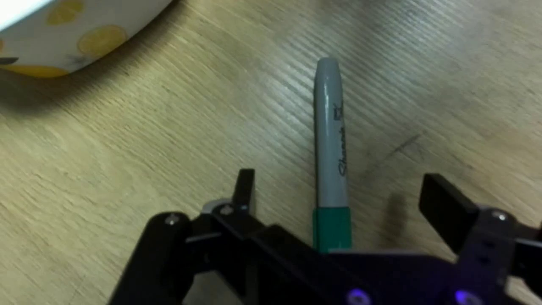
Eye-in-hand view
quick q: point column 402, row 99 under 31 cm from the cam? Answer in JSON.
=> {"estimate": true}
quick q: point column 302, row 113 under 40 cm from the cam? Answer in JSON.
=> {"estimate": true}
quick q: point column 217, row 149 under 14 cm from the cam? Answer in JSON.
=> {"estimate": false}
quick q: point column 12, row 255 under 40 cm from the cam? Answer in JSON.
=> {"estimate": true}
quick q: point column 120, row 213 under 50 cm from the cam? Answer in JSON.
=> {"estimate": true}
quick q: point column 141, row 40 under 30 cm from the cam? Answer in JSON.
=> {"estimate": true}
